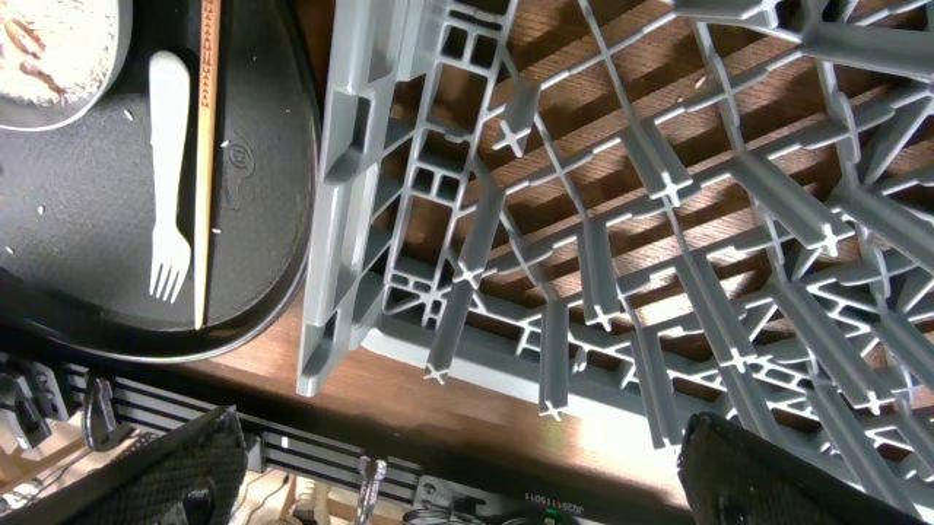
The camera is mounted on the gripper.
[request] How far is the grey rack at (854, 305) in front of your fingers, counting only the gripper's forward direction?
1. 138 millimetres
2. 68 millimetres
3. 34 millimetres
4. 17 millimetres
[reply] 1. 138 millimetres
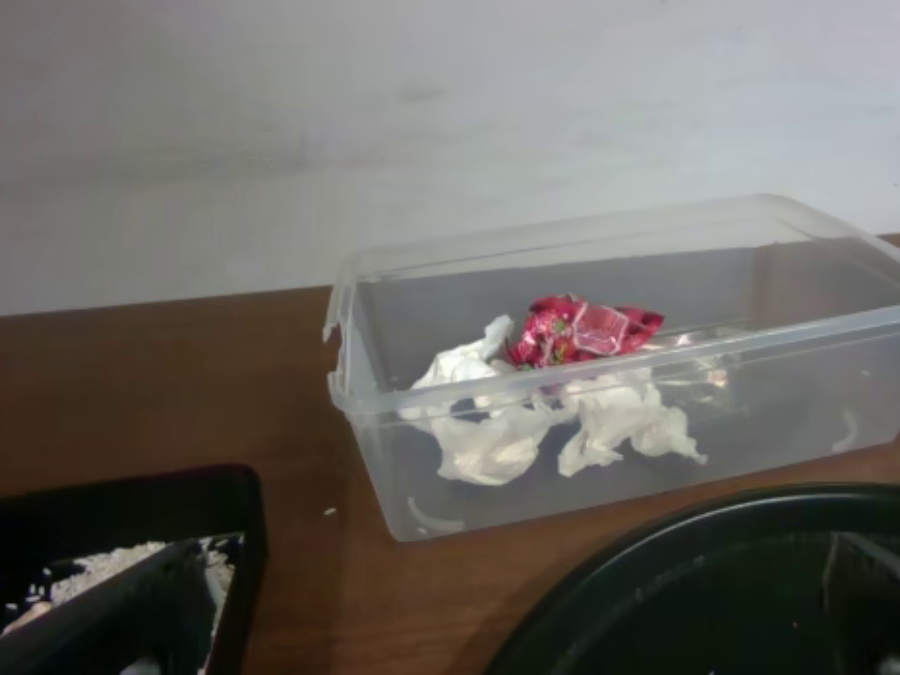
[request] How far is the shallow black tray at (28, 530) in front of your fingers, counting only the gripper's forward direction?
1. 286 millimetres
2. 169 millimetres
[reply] 2. 169 millimetres
